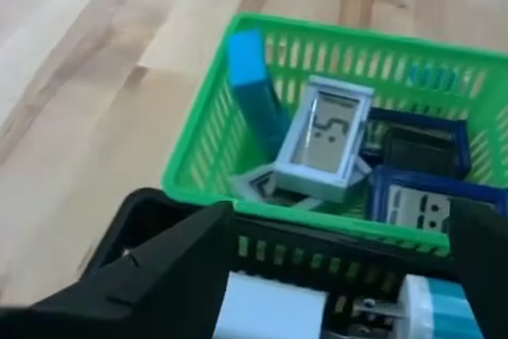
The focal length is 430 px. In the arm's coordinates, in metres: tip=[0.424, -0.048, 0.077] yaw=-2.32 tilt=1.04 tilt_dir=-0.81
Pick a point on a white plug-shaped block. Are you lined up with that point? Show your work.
White plug-shaped block: at (267, 317)
Going straight down, the gripper lands at: (318, 293)
Error right in the image ≈ -0.017 m
Error up in the image ≈ -0.008 m
Image right, in the arm's axes = (cos(yaw), sin(yaw)) = (cos(-2.32), sin(-2.32)) = (-0.681, -0.732)
Image up, in the arm's axes = (-sin(yaw), cos(yaw)) = (0.732, -0.681)
Move = error right · image right + error up · image up = -0.017 · (-0.681, -0.732) + (-0.008) · (0.732, -0.681) = (0.006, 0.018) m
Goal = tip + move = (0.424, -0.048) + (0.006, 0.018) = (0.430, -0.030) m
Length of the move = √(0.006² + 0.018²) = 0.019 m
Lined up (within 0.02 m)? 0.019 < 0.02, so yes
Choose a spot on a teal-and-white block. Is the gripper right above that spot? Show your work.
Teal-and-white block: at (440, 323)
Going straight down, the gripper lands at: (318, 293)
Error right in the image ≈ 0.033 m
Error up in the image ≈ -0.016 m
Image right, in the arm's axes = (cos(yaw), sin(yaw)) = (cos(-2.32), sin(-2.32)) = (-0.681, -0.732)
Image up, in the arm's axes = (-sin(yaw), cos(yaw)) = (0.732, -0.681)
Move = error right · image right + error up · image up = 0.033 · (-0.681, -0.732) + (-0.016) · (0.732, -0.681) = (-0.034, -0.013) m
Goal = tip + move = (0.424, -0.048) + (-0.034, -0.013) = (0.390, -0.061) m
Length of the move = √((-0.034)² + (-0.013)²) = 0.036 m
Lined up (within 0.02 m)? 0.036 ≥ 0.02, so no
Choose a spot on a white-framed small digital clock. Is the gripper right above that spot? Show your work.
White-framed small digital clock: at (325, 140)
Going straight down, the gripper lands at: (318, 293)
Error right in the image ≈ 0.006 m
Error up in the image ≈ 0.076 m
Image right, in the arm's axes = (cos(yaw), sin(yaw)) = (cos(-2.32), sin(-2.32)) = (-0.681, -0.732)
Image up, in the arm's axes = (-sin(yaw), cos(yaw)) = (0.732, -0.681)
Move = error right · image right + error up · image up = 0.006 · (-0.681, -0.732) + 0.076 · (0.732, -0.681) = (0.052, -0.056) m
Goal = tip + move = (0.424, -0.048) + (0.052, -0.056) = (0.476, -0.104) m
Length of the move = √(0.052² + (-0.056)²) = 0.076 m
Lined up (within 0.02 m)? 0.076 ≥ 0.02, so no
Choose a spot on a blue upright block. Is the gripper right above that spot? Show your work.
Blue upright block: at (250, 71)
Going straight down, the gripper lands at: (318, 293)
Error right in the image ≈ -0.030 m
Error up in the image ≈ 0.085 m
Image right, in the arm's axes = (cos(yaw), sin(yaw)) = (cos(-2.32), sin(-2.32)) = (-0.681, -0.732)
Image up, in the arm's axes = (-sin(yaw), cos(yaw)) = (0.732, -0.681)
Move = error right · image right + error up · image up = -0.030 · (-0.681, -0.732) + 0.085 · (0.732, -0.681) = (0.083, -0.036) m
Goal = tip + move = (0.424, -0.048) + (0.083, -0.036) = (0.507, -0.084) m
Length of the move = √(0.083² + (-0.036)²) = 0.090 m
Lined up (within 0.02 m)? 0.090 ≥ 0.02, so no
